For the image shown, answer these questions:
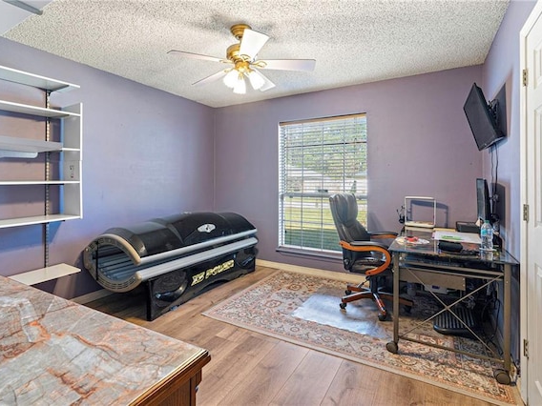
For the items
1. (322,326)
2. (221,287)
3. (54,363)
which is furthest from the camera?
(221,287)

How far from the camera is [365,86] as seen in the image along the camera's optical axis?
3688 mm

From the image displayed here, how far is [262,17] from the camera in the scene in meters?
2.22

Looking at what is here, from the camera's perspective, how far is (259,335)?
246cm

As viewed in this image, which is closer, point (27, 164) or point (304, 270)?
point (27, 164)

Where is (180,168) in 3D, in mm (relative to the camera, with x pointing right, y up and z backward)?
(-1268, 488, -4183)

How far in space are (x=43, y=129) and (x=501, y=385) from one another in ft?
13.3

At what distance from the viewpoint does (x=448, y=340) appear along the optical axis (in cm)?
240

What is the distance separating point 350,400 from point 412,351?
772mm

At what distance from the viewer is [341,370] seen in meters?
2.03

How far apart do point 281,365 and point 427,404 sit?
0.88m

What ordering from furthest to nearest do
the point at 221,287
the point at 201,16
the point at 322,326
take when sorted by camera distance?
the point at 221,287 > the point at 322,326 > the point at 201,16

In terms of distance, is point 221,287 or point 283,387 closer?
point 283,387

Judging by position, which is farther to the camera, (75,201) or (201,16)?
(75,201)

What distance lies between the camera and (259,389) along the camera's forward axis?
1841mm

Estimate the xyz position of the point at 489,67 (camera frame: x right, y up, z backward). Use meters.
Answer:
(1.96, 1.22, -2.75)

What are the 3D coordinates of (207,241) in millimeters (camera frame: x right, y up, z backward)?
(-710, -432, -3334)

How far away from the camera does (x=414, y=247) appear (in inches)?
87.9

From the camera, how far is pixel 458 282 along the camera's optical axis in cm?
204

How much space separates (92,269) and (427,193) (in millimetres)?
3615

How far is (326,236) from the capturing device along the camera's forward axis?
406cm

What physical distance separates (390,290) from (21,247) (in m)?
3.62

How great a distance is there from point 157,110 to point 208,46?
1481 millimetres
